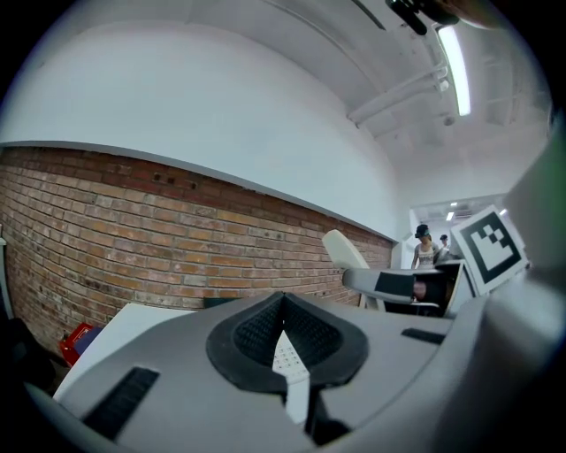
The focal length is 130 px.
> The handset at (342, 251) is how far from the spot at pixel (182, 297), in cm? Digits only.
75.2
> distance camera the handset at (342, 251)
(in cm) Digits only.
16.8
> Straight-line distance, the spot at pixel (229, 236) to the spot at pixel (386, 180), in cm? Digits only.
247.1
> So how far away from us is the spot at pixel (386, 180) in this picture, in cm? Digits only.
186.0
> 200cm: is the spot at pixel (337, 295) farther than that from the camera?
Nope
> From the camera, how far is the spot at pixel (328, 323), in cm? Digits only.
6.1
